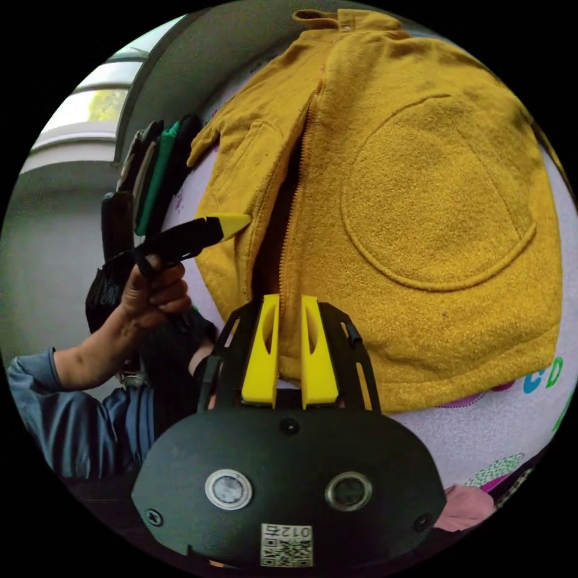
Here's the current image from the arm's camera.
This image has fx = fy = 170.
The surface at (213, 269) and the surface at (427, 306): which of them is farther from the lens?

The surface at (213, 269)

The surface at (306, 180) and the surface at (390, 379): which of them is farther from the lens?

The surface at (306, 180)

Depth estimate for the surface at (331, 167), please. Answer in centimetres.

12.2 cm

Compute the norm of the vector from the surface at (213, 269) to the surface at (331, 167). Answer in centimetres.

20.1 cm

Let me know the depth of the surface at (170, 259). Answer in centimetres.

12.7 cm

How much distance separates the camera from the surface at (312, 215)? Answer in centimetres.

14.0 cm

